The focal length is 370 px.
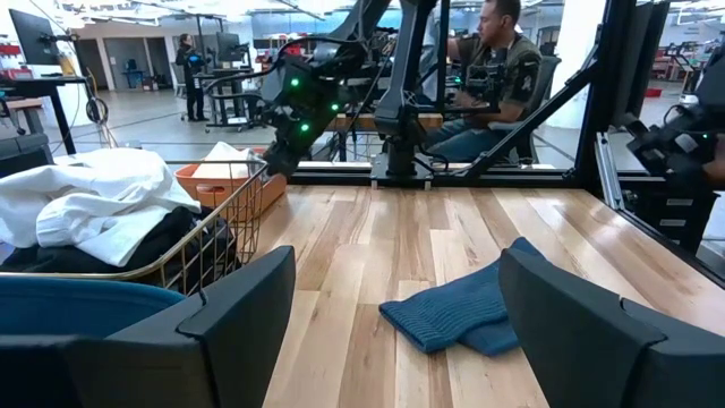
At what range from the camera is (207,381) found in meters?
0.060

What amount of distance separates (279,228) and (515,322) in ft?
1.711

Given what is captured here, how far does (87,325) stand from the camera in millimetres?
201

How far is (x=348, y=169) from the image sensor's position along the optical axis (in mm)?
833

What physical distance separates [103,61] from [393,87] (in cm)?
518.3

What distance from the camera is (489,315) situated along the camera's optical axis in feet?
1.161

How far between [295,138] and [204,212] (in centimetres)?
23.5

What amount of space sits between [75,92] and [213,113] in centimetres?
135.1

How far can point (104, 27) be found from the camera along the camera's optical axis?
434.8 centimetres

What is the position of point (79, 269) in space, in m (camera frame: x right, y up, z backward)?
(-0.211, -0.045, -0.268)

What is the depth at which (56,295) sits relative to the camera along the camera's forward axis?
0.200m

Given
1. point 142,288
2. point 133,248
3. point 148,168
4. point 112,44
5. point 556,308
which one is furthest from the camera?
point 112,44

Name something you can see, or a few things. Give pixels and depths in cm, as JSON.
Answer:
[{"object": "table", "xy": [363, 261], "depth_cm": 48.5}]

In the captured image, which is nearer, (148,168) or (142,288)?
(142,288)

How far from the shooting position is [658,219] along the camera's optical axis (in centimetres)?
74.4

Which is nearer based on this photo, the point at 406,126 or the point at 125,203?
the point at 125,203

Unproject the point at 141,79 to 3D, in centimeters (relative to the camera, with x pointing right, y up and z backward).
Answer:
(-284.2, 162.1, -460.5)

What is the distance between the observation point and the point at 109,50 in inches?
174.94
